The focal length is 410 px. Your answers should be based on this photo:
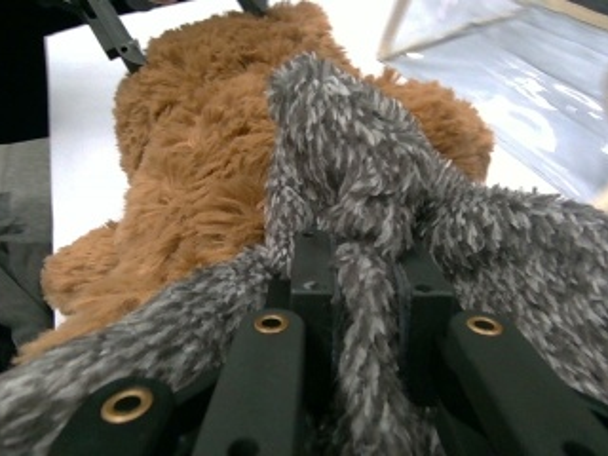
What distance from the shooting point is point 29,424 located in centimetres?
6.3

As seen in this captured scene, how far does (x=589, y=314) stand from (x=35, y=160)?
1795 mm

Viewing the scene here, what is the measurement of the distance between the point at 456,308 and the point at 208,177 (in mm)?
108

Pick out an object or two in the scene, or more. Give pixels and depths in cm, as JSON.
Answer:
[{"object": "bear", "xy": [185, 141], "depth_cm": 16.8}, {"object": "grey cloth", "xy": [356, 141], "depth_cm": 9.6}]

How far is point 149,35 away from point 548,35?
1.420ft

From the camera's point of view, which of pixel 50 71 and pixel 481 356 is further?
pixel 50 71

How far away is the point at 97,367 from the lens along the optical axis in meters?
0.07

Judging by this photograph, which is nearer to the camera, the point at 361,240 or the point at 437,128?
the point at 361,240

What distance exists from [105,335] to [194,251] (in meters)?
0.06

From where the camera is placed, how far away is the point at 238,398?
0.05 m

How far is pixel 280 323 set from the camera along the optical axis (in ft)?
0.23

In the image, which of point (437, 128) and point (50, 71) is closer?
point (437, 128)

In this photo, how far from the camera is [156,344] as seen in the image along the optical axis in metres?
0.08

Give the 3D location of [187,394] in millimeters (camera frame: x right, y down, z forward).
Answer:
(-18, 26, 64)

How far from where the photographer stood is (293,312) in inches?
2.85

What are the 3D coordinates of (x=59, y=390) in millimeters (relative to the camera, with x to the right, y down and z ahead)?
(-40, 26, 67)

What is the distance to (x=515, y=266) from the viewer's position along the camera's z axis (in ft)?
0.31

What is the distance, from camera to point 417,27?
0.44m
